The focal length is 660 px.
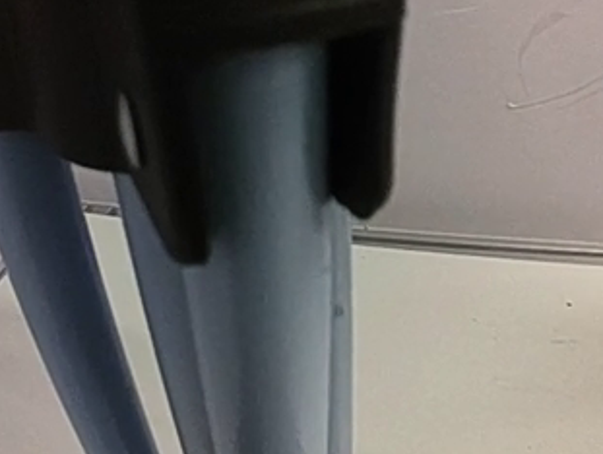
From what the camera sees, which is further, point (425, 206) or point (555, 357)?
point (425, 206)

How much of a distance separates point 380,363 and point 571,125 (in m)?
0.250

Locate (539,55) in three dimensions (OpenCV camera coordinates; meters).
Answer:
(0.188, -0.131, 0.483)

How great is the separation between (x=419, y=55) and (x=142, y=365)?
317mm

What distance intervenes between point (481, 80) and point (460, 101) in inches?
1.01

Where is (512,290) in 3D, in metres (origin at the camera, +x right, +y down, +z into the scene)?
(0.164, 0.051, 0.497)

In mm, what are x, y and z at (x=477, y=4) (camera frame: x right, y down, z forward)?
(136, -167, 473)

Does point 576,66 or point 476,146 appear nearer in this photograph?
point 576,66

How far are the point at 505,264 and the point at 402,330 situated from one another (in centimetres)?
11.6

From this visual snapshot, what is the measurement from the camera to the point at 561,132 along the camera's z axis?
0.514 meters

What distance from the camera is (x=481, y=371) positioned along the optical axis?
43.0cm

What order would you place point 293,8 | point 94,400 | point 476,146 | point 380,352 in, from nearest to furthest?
point 293,8
point 94,400
point 380,352
point 476,146

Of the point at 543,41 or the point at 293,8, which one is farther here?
the point at 543,41

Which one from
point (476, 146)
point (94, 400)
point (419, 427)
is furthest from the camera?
point (476, 146)

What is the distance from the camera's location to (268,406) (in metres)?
0.066

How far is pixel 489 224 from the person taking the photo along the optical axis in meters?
0.574

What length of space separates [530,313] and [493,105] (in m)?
0.169

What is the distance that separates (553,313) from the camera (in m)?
0.471

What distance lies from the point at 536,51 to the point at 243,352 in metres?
0.484

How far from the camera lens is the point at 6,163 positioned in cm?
7.3

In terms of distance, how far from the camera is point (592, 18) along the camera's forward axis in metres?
0.458

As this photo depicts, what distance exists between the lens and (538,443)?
1.235 feet

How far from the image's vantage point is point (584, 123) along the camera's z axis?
50.5 centimetres
